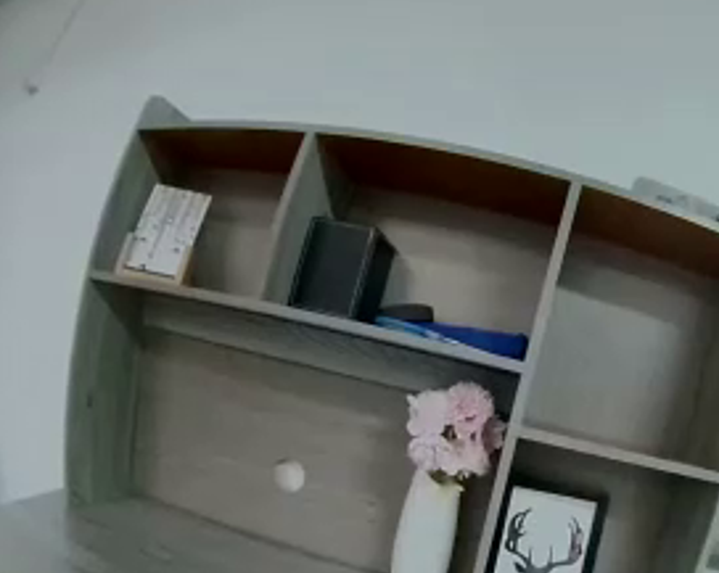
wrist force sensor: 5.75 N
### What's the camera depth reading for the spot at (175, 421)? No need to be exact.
That's 26 inches.

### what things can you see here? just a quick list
shelving unit, flowers in a vase, dark box, deer picture, calendar-like block, blue items

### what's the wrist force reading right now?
5.75 N

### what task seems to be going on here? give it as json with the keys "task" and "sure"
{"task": "unclear, the camera is just facing a shelving unit", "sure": false}

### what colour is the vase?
the vase is white.

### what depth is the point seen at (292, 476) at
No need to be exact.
Looks like 23 inches.

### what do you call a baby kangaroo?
a joey

